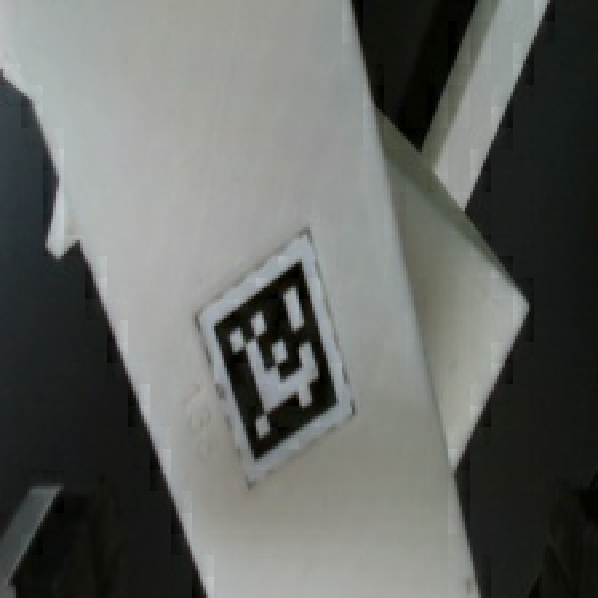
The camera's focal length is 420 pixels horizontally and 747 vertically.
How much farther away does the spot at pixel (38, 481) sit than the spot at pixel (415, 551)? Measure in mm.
about 199 millimetres

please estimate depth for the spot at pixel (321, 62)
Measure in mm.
about 78 millimetres

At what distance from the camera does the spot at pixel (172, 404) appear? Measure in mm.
about 89 millimetres

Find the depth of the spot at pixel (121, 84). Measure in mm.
about 78 millimetres

